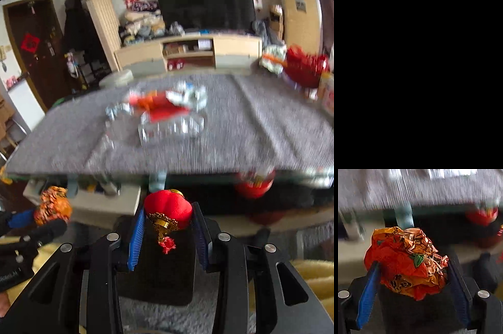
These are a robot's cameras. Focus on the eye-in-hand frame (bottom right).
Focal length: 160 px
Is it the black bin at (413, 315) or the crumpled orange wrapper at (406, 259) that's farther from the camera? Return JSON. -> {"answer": "black bin"}
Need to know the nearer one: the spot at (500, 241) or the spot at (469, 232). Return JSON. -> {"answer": "spot at (469, 232)"}
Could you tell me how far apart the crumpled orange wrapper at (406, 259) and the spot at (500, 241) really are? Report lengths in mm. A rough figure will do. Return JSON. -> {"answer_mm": 530}
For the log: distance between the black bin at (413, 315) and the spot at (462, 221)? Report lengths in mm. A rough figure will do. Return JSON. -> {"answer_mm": 289}
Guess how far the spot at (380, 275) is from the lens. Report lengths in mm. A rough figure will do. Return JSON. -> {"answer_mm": 116}
